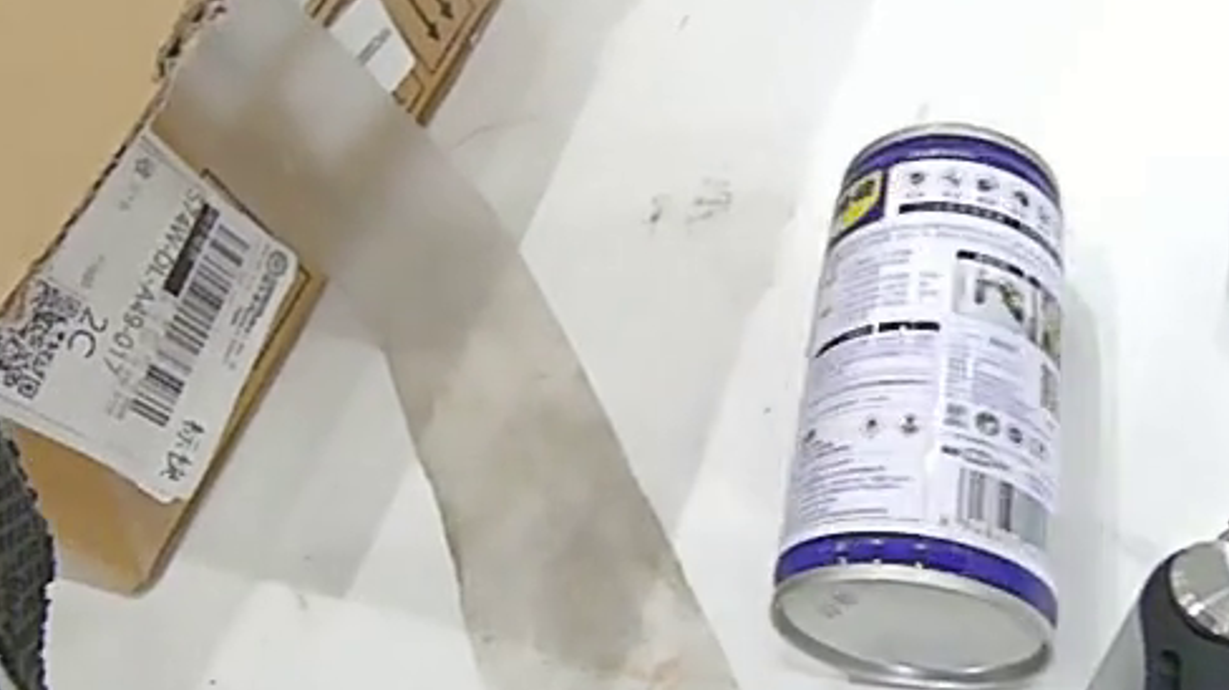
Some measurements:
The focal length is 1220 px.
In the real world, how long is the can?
~101 mm
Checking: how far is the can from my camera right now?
~197 mm
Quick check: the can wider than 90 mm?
no
